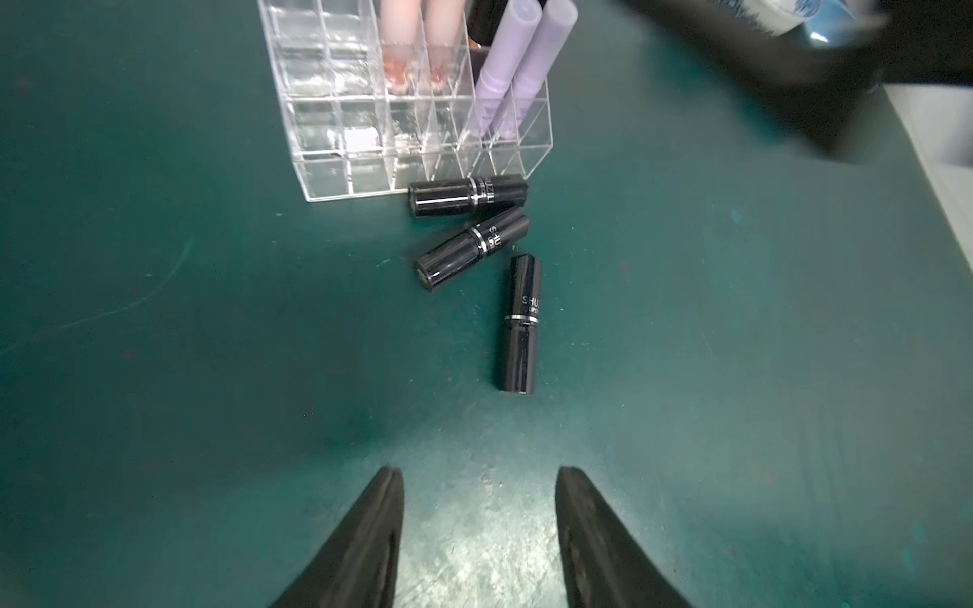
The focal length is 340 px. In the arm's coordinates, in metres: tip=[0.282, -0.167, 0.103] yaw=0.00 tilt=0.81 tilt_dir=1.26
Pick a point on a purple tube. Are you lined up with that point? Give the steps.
Purple tube: at (501, 60)
Where the gripper would land if lowered straight down: (427, 447)
Gap right in the image ≈ 0.018 m
Gap up in the image ≈ 0.174 m
Image right, in the arm's axes = (cos(yaw), sin(yaw)) = (cos(0.00), sin(0.00)) = (1.000, 0.000)
Image up, in the arm's axes = (-sin(yaw), cos(yaw)) = (0.000, 1.000)
Move = gap right · image right + gap up · image up = 0.018 · (1.000, 0.000) + 0.174 · (0.000, 1.000) = (0.018, 0.174) m
Goal = tip + move = (0.282, -0.167) + (0.018, 0.174) = (0.300, 0.007) m
Distance to move = √(0.018² + 0.174²) = 0.175 m
Lined up (within 0.02 m)? 0.175 ≥ 0.02, so no
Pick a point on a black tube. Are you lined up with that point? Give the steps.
Black tube: at (478, 241)
Where the gripper would land if lowered straight down: (427, 447)
Gap right in the image ≈ 0.022 m
Gap up in the image ≈ 0.106 m
Image right, in the arm's axes = (cos(yaw), sin(yaw)) = (cos(0.00), sin(0.00)) = (1.000, 0.000)
Image up, in the arm's axes = (-sin(yaw), cos(yaw)) = (0.000, 1.000)
Move = gap right · image right + gap up · image up = 0.022 · (1.000, 0.000) + 0.106 · (0.000, 1.000) = (0.022, 0.106) m
Goal = tip + move = (0.282, -0.167) + (0.022, 0.106) = (0.304, -0.061) m
Distance to move = √(0.022² + 0.106²) = 0.108 m
Lined up (within 0.02 m)? 0.108 ≥ 0.02, so no
